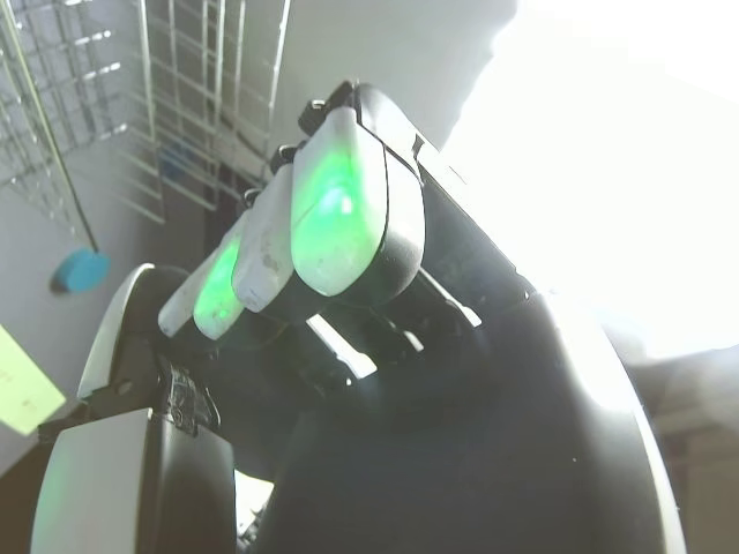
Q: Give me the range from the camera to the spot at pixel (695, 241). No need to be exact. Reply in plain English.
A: Roughly 43 centimeters from the viewpoint.
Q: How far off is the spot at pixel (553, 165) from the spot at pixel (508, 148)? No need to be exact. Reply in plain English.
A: About 5 centimeters apart.
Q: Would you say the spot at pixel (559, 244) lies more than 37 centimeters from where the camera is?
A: yep
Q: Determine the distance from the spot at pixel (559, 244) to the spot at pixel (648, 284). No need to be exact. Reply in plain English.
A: Straight line: 14 centimeters.
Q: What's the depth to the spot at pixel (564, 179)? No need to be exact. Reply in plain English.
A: Approximately 42 centimeters.
